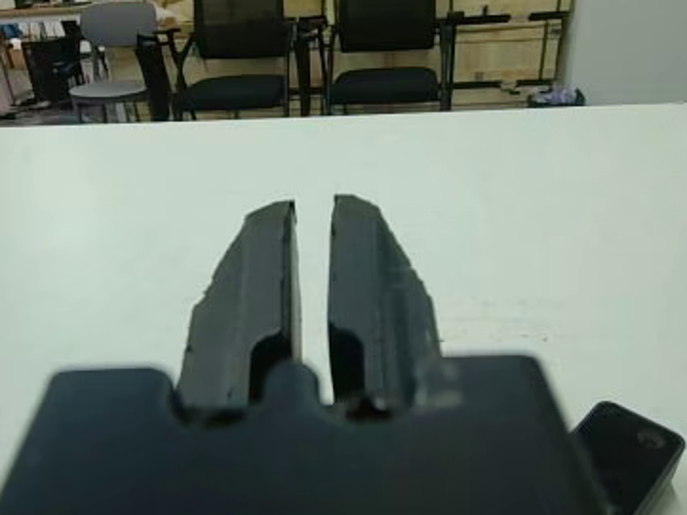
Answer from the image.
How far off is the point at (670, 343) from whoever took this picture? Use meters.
Maybe 0.266 meters.
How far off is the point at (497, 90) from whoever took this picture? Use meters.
Maybe 2.626 meters.
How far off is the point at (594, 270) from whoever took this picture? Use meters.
Maybe 0.321 meters.
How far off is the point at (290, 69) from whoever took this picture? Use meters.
Maybe 2.491 meters.
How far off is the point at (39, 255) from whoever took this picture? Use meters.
Maybe 0.352 meters.
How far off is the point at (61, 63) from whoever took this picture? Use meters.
Maybe 3.521 meters.
